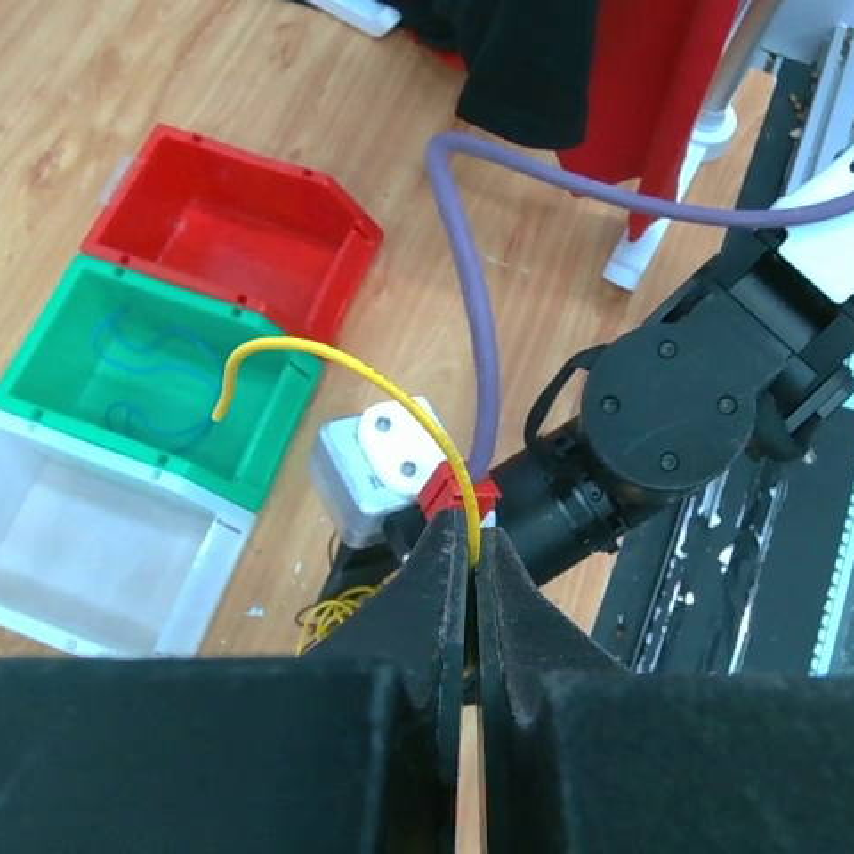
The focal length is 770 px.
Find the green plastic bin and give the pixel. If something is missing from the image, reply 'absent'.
(267, 427)
